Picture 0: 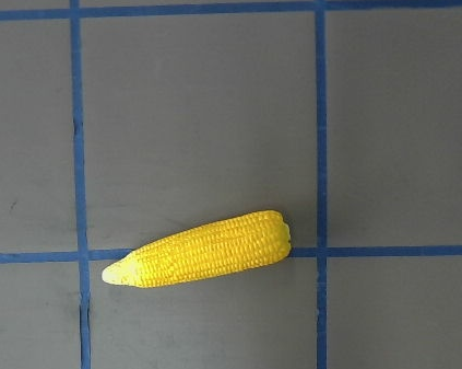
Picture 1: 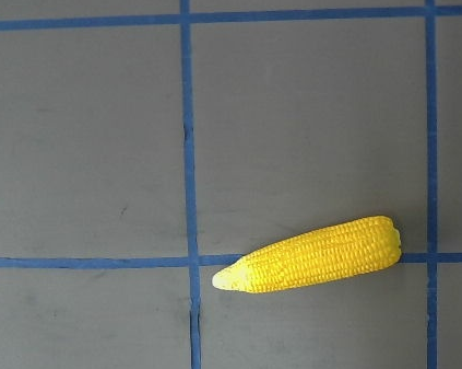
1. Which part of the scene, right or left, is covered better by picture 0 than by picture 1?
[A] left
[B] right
[B] right
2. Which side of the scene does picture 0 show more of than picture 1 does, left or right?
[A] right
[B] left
[A] right
